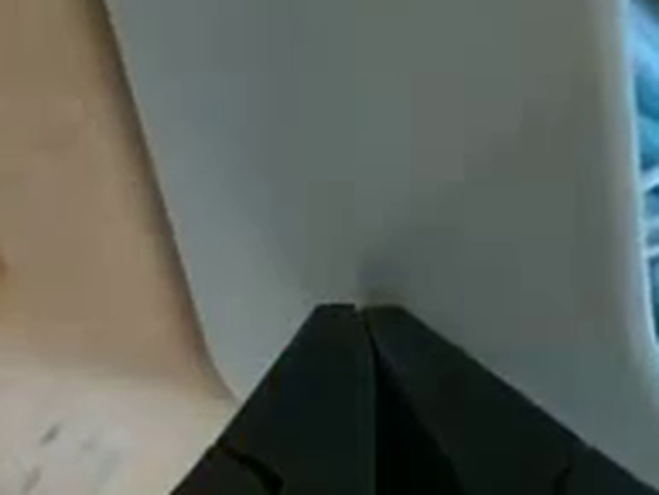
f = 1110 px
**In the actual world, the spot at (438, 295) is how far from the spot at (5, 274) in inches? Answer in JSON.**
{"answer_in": 1.8}

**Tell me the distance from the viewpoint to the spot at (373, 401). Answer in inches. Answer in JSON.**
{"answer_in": 3.4}

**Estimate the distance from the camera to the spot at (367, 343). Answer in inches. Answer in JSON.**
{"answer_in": 3.8}

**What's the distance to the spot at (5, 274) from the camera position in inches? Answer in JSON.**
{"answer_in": 4.3}

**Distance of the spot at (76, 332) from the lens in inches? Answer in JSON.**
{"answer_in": 4.7}

